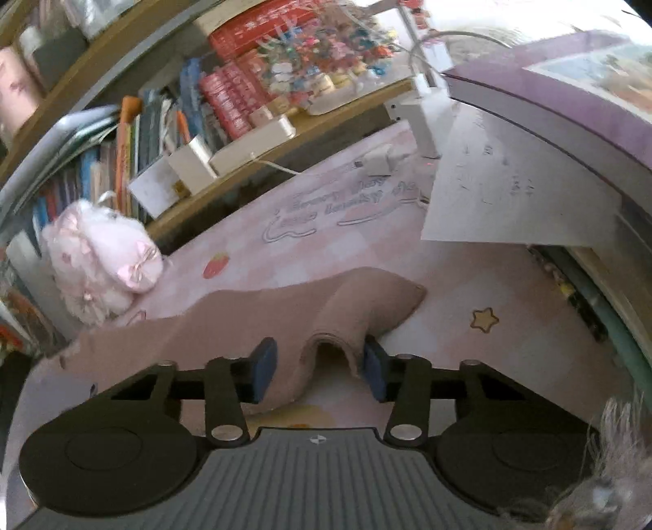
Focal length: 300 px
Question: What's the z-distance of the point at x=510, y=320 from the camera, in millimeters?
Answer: 135

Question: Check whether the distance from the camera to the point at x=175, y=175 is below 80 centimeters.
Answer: yep

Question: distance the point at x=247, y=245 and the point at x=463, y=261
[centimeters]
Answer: 22.0

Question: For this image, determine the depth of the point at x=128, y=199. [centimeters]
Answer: 42.1

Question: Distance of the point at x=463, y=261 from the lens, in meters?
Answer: 0.176

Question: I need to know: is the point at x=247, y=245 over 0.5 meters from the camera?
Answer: nope

